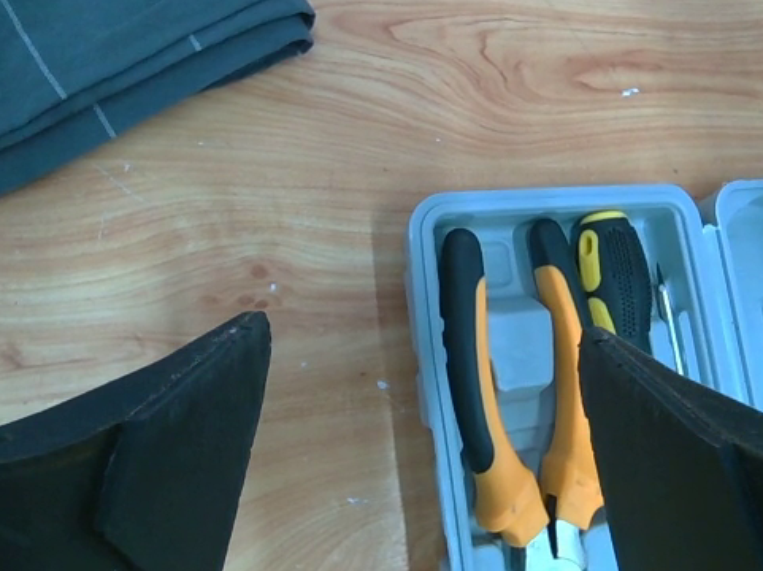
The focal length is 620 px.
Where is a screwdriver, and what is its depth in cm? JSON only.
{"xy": [611, 254], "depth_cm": 22.5}
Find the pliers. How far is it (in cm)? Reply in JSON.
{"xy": [540, 519], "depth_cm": 20.0}
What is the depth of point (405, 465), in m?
0.215
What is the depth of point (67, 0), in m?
0.187
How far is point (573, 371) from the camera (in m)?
0.215
